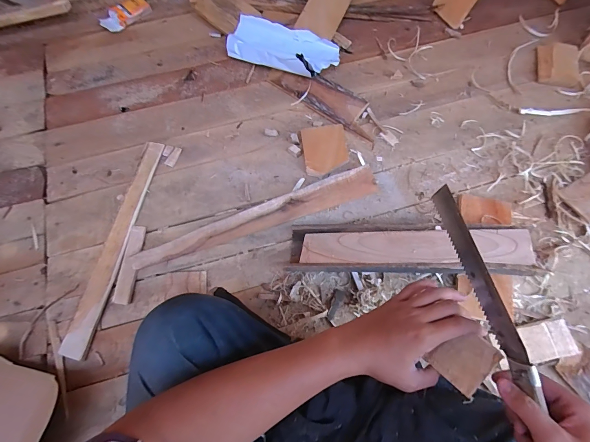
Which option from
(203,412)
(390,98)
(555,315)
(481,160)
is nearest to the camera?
(203,412)

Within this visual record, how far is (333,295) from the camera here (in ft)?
1.942

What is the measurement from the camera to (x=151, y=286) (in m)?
0.626

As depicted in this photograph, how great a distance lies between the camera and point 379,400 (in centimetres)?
37.6

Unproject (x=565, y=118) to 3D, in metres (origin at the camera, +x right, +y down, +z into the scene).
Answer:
(0.599, -0.227, 0.682)

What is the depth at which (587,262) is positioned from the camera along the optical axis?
0.568 meters

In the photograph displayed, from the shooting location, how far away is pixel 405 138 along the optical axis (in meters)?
0.689

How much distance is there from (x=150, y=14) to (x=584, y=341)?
1.192m

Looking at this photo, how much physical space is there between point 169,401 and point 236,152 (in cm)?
51.6

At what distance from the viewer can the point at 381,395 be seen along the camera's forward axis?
1.246ft

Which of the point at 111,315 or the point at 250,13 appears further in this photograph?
the point at 250,13

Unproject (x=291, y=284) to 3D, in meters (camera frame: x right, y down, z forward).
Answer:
(-0.006, 0.120, 0.595)

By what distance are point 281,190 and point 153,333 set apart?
379mm

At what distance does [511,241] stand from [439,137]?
0.916ft

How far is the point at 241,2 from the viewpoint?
799mm

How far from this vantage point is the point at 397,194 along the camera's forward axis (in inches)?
25.50

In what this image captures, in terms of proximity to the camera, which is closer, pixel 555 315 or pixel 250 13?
pixel 555 315

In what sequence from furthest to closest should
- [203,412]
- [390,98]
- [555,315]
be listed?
[390,98] → [555,315] → [203,412]

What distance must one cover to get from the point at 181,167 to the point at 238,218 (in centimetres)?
19.5

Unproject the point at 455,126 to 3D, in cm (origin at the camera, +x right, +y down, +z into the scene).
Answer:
(35.7, -21.0, 69.4)

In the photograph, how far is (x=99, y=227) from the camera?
659 mm

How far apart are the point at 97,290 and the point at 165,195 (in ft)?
0.718

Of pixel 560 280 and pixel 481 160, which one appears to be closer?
pixel 560 280
